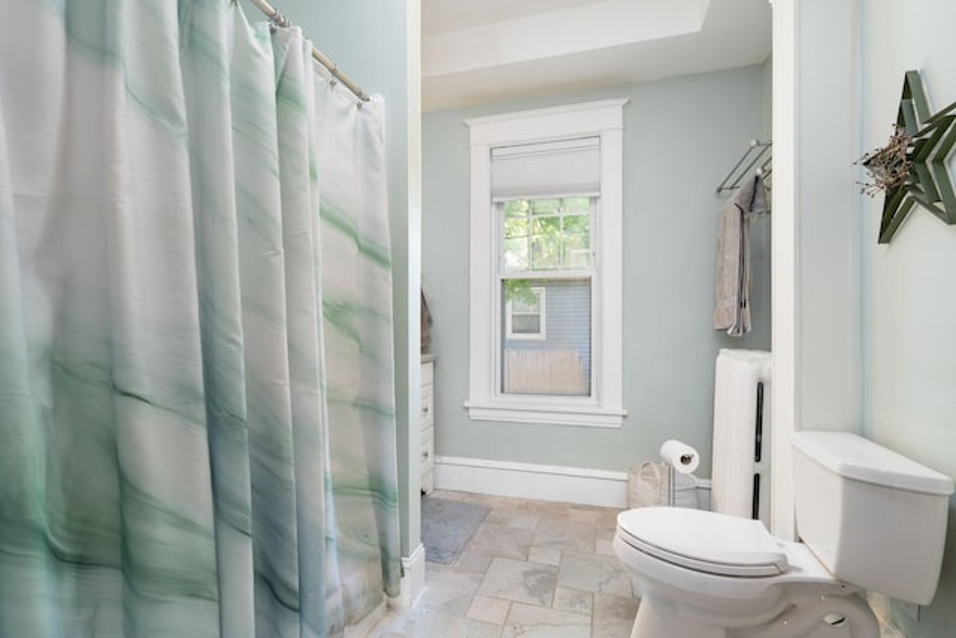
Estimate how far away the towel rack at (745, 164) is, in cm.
233.8
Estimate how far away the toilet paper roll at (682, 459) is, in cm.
201.0
